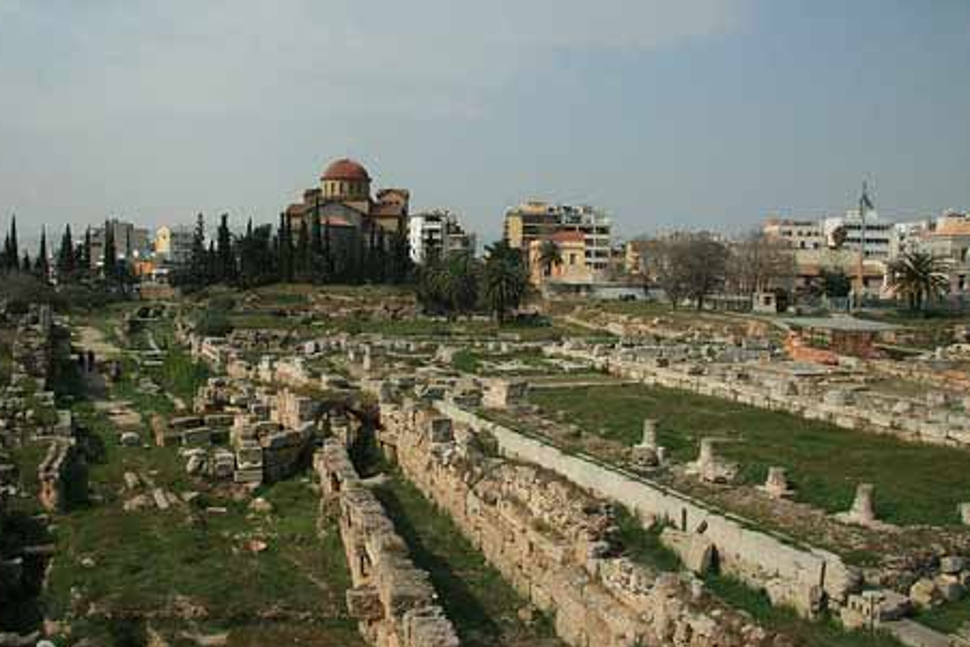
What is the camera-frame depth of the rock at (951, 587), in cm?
1078.9
